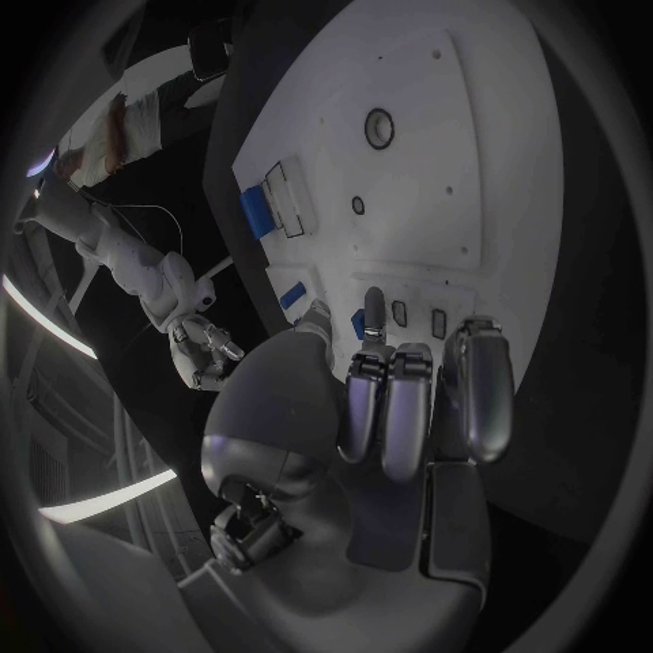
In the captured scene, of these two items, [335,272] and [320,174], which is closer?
[320,174]

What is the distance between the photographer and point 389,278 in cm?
15.5

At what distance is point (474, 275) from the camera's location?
100mm

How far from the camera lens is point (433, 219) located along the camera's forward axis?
97mm

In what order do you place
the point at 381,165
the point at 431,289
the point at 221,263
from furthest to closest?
the point at 221,263 → the point at 431,289 → the point at 381,165

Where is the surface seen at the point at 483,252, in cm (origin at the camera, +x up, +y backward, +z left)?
(3.9, -8.8, -9.9)

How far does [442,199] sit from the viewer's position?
3.39 inches

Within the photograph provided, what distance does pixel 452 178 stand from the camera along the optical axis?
0.249 feet

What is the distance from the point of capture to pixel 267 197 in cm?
21.6

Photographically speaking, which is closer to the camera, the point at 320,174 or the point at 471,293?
the point at 471,293

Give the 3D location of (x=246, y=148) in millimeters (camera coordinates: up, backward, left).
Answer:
(210, -204, 119)

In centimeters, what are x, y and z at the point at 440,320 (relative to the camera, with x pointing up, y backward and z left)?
(0.5, -12.9, -8.8)

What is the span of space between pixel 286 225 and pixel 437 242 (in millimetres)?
164

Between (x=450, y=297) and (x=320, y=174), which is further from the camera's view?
(x=320, y=174)

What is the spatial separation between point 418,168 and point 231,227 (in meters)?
0.491

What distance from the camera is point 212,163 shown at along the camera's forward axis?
0.330 meters

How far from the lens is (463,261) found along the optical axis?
95 millimetres

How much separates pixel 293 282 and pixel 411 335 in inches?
7.26

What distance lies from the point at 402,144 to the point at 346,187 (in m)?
0.056

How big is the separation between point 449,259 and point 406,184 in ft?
0.157

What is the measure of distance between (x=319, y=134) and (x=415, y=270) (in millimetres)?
121

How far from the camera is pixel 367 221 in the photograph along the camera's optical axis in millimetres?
135

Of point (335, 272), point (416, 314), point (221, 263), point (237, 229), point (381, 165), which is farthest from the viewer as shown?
point (221, 263)
